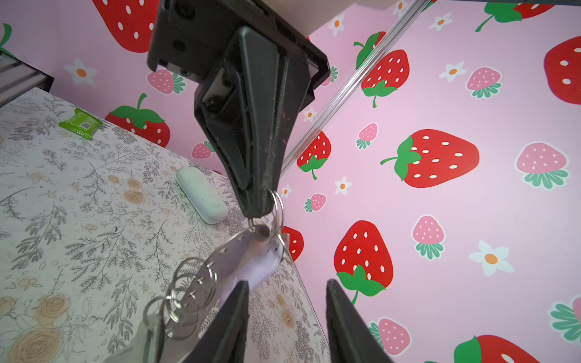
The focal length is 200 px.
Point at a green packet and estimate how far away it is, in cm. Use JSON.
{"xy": [80, 123], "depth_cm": 45.2}
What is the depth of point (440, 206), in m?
0.501
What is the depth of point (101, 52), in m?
0.519
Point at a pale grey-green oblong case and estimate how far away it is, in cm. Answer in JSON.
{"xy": [201, 194], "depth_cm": 53.2}
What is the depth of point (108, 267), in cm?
31.0
